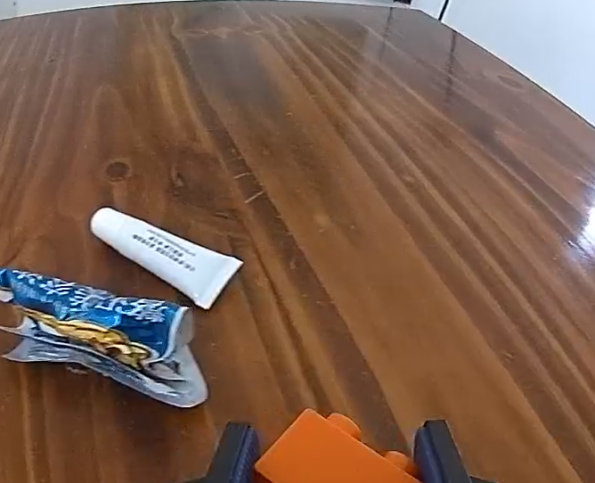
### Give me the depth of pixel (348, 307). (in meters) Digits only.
0.254

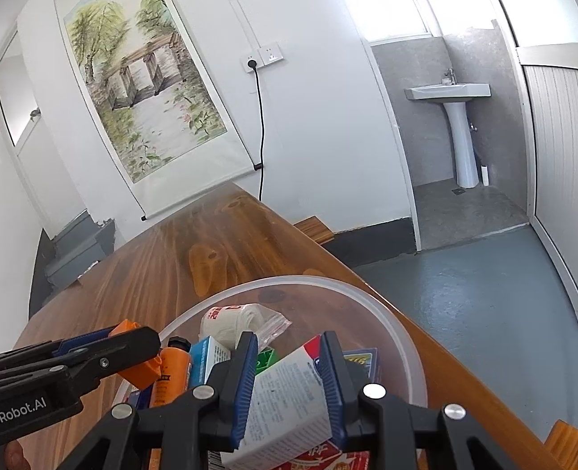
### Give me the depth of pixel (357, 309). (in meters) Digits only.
0.177

